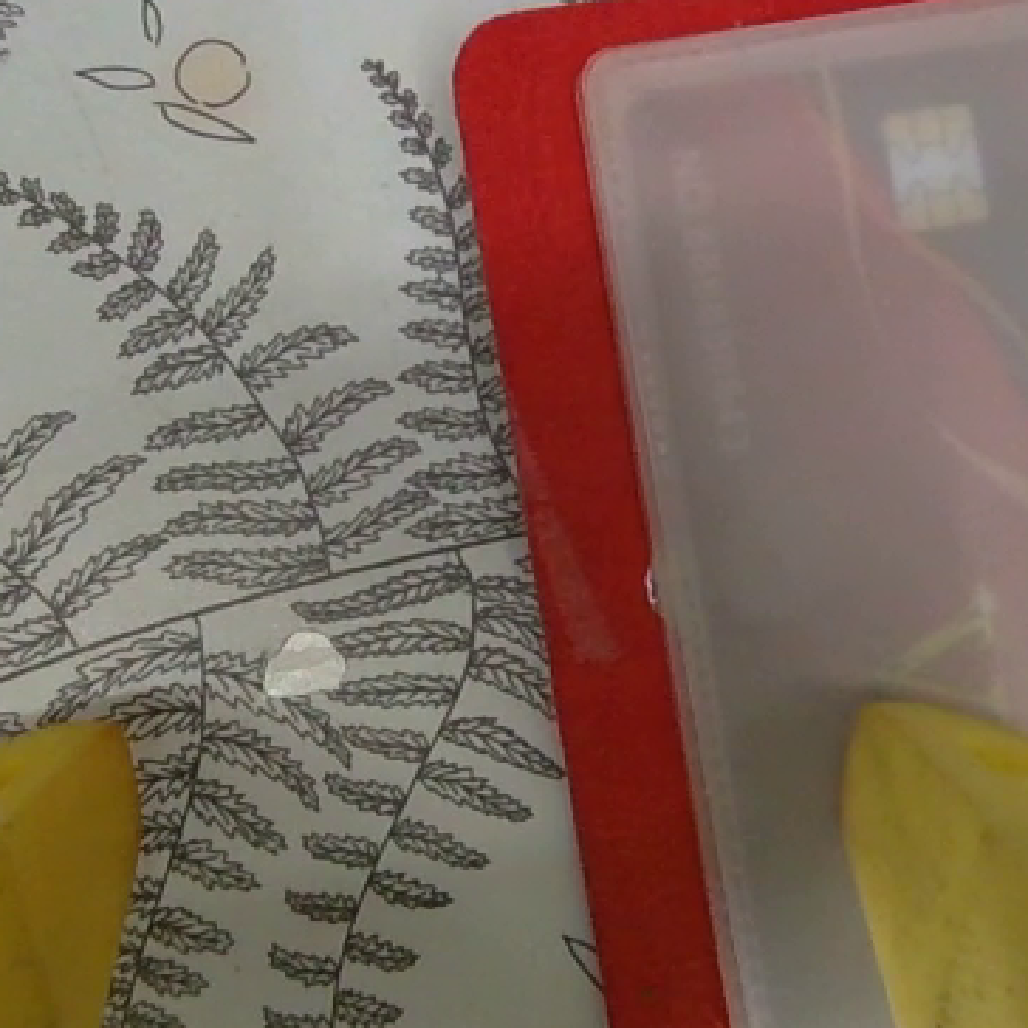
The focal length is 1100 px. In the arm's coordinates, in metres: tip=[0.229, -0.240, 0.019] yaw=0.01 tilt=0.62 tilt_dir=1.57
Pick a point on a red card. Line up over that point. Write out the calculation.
Red card: at (941, 168)
Going straight down, the gripper lands at: (490, 755)
Error right in the image: about 0.045 m
Error up in the image: about 0.054 m
Image right, in the arm's axes = (cos(yaw), sin(yaw)) = (cos(0.01), sin(0.01)) = (1.000, 0.010)
Image up, in the arm's axes = (-sin(yaw), cos(yaw)) = (-0.010, 1.000)
Move = error right * image right + error up * image up = 0.045 * (1.000, 0.010) + 0.054 * (-0.010, 1.000) = (0.044, 0.054) m
Goal = tip + move = (0.229, -0.240) + (0.044, 0.054) = (0.273, -0.186) m
Length of the move = sqrt(0.044^2 + 0.054^2) = 0.070 m
Lined up already (within 0.02 m)? 0.070 >= 0.02, so no
